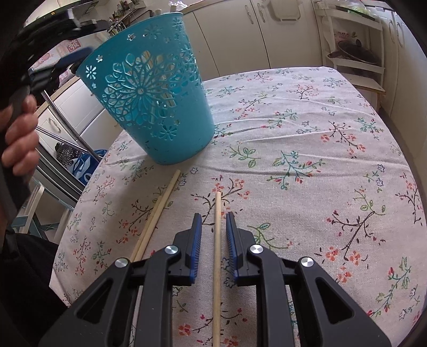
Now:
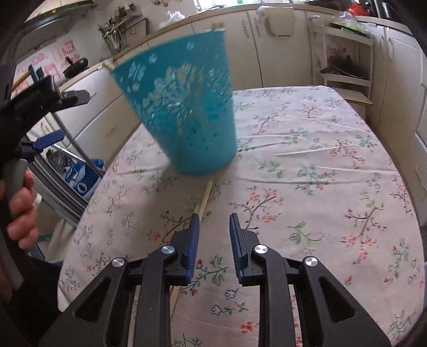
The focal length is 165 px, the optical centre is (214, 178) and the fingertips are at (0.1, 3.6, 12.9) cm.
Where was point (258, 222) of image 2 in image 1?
[215, 217]
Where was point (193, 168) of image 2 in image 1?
[164, 156]
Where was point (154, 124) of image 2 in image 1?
[119, 115]
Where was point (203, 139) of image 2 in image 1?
[166, 127]
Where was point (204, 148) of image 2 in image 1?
[169, 136]
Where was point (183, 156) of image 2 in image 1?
[150, 145]
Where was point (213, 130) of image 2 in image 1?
[176, 118]
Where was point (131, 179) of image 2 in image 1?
[116, 169]
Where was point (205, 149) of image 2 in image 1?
[170, 137]
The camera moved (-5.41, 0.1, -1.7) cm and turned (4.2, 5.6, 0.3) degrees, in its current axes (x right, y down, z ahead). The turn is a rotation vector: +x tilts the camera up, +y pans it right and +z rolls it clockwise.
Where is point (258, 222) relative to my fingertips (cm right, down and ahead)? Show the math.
Same point in image 1: (215, 217)
Lens distortion: small
Corrected for the turn = (215, 217) rotated by (-4.2, -5.6, -0.3) degrees = (199, 230)
Shift in x = 199 − 258 = -59 px
Pixels from centre = 199 − 214 = -15 px
Depth = (focal length × move right − pixels from centre × move ahead) / shift = (165 × (-5.41) − (-15) × (-1.7)) / (-59) = (-892.65 − 25.5) / (-59) = -918.15 / (-59) = 15.6 cm
Right of the camera ≈ 4.4 cm
Down from the camera ≈ 4.3 cm
From the fingertips = (right, down, depth) − fingertips = (4.4, 4.3, 15.6) − (0.1, 3.6, 12.9) = (4.3, 0.7, 2.7) cm
Between the fingers? no
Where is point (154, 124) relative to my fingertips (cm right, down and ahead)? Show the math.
Same point in image 1: (119, 115)
Lens distortion: too large to triangulate
Depth by eye ≈ 15.2 cm
Right of the camera ≈ -6.1 cm
Down from the camera ≈ -5.5 cm
From the fingertips = (right, down, depth) − fingertips = (-6.1, -5.5, 15.2) − (0.1, 3.6, 12.9) = (-6.2, -9.1, 2.3) cm
Between the fingers? no
